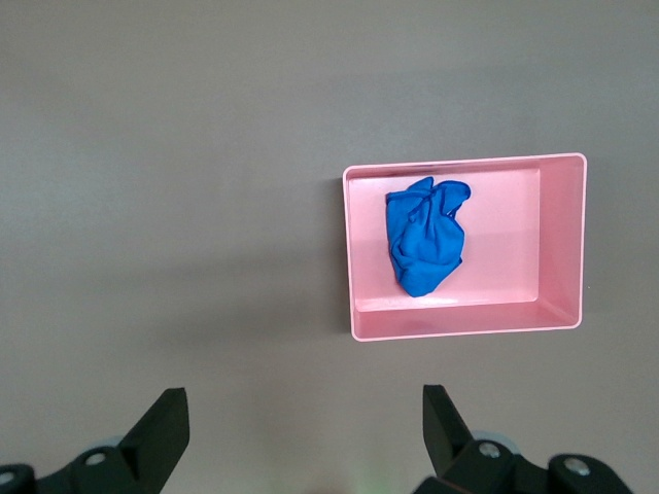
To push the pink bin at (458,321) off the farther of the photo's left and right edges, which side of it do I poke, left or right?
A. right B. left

A.

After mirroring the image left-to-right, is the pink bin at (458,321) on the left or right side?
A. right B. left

B.

